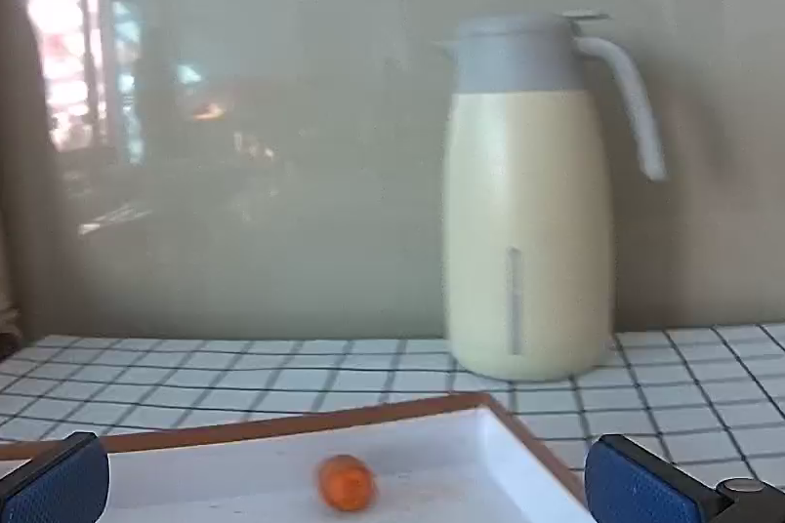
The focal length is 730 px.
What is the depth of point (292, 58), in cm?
66.0
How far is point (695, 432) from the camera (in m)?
0.422
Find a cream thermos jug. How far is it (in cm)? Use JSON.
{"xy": [525, 195], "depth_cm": 50.5}
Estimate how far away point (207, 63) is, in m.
0.677
